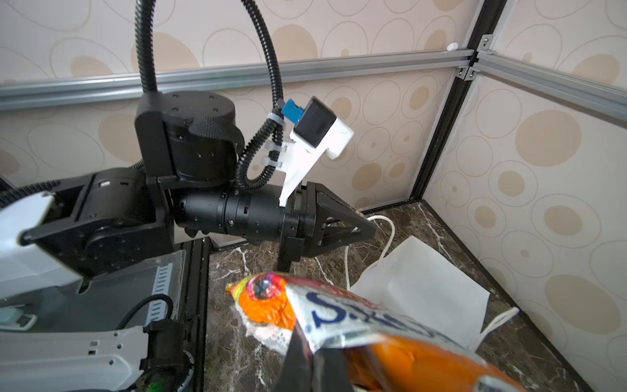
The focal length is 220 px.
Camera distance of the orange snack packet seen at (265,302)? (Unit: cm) 9.2
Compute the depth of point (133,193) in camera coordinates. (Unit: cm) 18.8
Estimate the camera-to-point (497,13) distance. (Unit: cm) 47.1
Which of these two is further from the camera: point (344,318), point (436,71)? point (436,71)
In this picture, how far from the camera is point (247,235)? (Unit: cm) 22.4
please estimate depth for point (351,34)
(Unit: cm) 44.0
